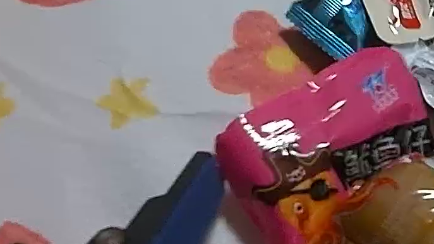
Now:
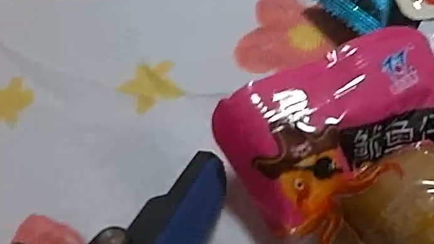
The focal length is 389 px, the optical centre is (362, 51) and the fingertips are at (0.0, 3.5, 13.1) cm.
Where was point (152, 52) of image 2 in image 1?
[130, 68]
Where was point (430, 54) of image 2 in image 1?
[407, 73]
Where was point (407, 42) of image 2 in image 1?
[384, 62]
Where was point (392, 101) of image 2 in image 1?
[376, 119]
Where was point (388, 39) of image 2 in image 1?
[367, 60]
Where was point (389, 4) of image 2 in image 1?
[365, 29]
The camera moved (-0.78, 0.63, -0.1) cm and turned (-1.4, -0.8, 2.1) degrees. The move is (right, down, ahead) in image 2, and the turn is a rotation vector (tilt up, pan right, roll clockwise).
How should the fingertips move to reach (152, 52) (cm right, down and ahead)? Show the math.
In image 1: (130, 68)
Lens distortion: too large to triangulate
Estimated depth: about 14.3 cm
Right of the camera: about -8.6 cm
Down from the camera: about 0.0 cm
Offset = (right, down, depth) - fingertips = (-8.6, 0.0, 14.3) - (0.0, 3.5, 13.1) = (-8.6, -3.5, 1.2) cm
If I closed now, would that point be between the fingertips? no
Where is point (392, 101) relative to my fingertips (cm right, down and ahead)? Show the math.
In image 1: (376, 119)
Lens distortion: small
Without the rotation = (376, 119) rotated by (1.4, 0.8, -2.1) degrees = (384, 109)
Shift in x = 384 - 392 = -8 px, too small to triangulate
Estimated depth: about 11.8 cm
Right of the camera = (x - centre x) * depth / focal length = (392 - 362) * 11.8 / 389 = 0.9 cm
Down from the camera = (y - centre y) * depth / focal length = (101 - 51) * 11.8 / 389 = 1.5 cm
Offset = (right, down, depth) - fingertips = (0.9, 1.5, 11.8) - (0.0, 3.5, 13.1) = (0.9, -2.0, -1.3) cm
If I closed now, would that point be between the fingertips? no
